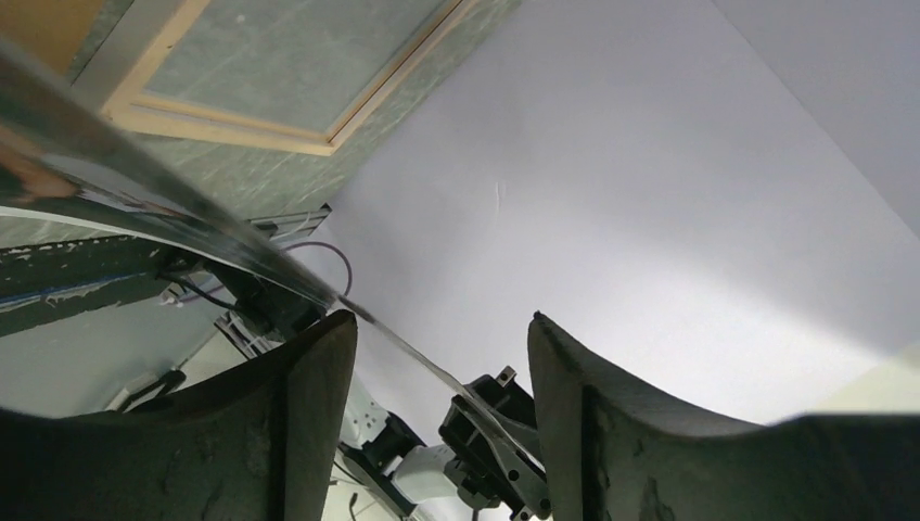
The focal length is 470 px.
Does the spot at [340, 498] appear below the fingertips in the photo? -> Yes
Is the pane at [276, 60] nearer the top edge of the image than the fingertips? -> Yes
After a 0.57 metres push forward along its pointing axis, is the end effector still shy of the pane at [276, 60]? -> No
